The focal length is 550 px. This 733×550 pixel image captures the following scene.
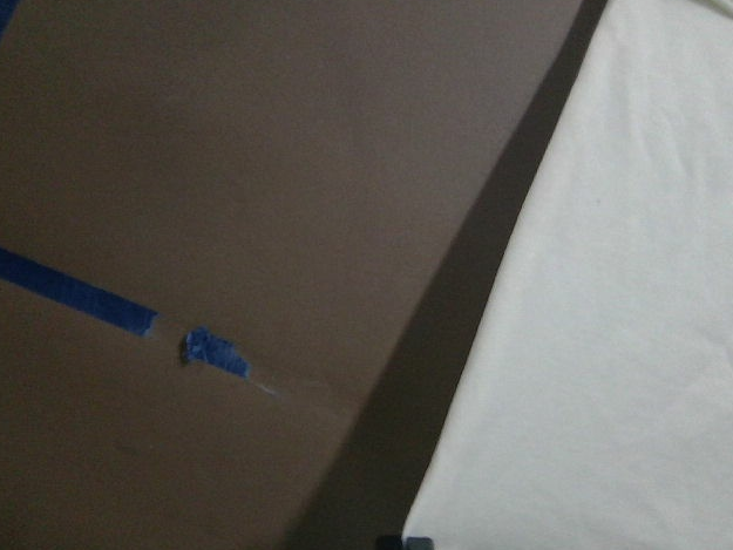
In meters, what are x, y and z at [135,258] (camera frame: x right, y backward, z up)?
(-0.079, -0.188, 0.006)

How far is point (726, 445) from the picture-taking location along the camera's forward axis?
0.682ft

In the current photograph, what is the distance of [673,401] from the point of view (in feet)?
0.68

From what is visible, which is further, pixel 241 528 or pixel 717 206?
pixel 717 206

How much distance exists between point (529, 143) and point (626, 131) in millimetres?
40

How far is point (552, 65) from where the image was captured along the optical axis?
0.20 metres

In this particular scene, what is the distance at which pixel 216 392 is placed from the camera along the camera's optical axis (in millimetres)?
188

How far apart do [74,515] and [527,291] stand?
0.577ft

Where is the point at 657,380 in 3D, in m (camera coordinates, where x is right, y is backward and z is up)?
(0.110, -0.206, -0.040)

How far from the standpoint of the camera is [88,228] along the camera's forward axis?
0.19 meters

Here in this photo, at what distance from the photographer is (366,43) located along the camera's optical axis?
0.642ft

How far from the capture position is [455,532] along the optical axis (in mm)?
191

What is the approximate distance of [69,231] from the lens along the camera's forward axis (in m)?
0.19

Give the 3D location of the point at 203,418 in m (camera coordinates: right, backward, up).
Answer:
(-0.056, -0.187, -0.049)

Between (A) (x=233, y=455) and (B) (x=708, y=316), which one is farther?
(B) (x=708, y=316)

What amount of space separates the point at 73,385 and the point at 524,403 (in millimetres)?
159

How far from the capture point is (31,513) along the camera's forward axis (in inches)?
7.19

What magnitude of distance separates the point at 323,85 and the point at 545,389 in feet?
0.45

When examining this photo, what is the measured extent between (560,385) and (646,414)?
3.6cm

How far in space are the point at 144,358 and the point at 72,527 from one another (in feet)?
0.20
